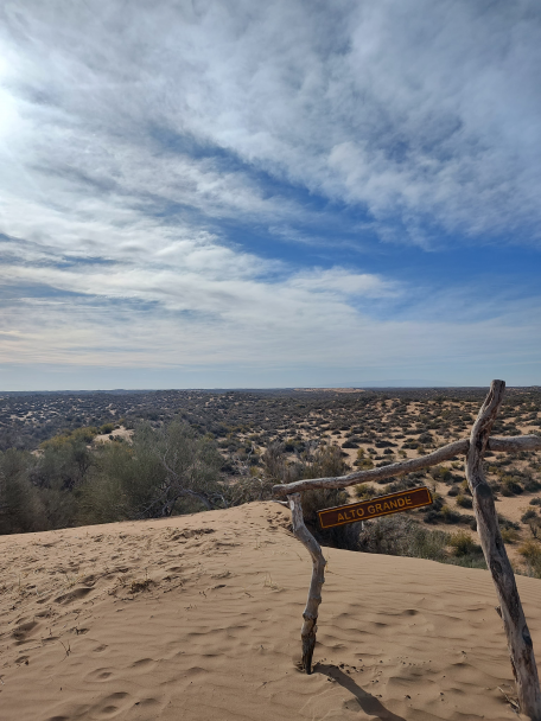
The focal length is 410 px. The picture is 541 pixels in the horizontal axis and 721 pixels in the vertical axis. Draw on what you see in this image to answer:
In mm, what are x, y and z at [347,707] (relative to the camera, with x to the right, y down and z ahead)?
(602, 2729, 3262)

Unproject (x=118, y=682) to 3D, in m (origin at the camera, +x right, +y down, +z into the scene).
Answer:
(-1.36, 2.87, 3.69)

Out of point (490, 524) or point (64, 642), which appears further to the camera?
point (64, 642)

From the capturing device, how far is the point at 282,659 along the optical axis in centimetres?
401

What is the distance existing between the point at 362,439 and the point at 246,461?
33.4ft

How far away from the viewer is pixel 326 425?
36719mm

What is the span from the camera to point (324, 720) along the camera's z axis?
10.3 ft

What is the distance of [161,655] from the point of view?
162 inches

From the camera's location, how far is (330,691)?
136 inches

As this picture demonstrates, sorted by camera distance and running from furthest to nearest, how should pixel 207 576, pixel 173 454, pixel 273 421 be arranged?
pixel 273 421 → pixel 173 454 → pixel 207 576

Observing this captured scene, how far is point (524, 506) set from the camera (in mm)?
15641

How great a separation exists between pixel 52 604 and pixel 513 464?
2167cm

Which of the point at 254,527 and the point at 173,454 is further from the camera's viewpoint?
the point at 173,454

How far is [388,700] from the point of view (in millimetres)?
3369

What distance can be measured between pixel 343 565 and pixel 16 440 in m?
24.8

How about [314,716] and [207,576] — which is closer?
[314,716]

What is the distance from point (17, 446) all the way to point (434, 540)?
75.8ft

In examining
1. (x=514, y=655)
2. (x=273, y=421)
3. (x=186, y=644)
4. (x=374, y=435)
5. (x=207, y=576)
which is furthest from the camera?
(x=273, y=421)

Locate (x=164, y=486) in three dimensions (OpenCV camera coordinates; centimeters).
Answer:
(-367, 437, 1435)

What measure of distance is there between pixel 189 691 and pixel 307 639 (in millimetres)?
1105

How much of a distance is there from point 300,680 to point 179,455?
1225 cm

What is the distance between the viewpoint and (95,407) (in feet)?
183

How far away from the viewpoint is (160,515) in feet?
44.9
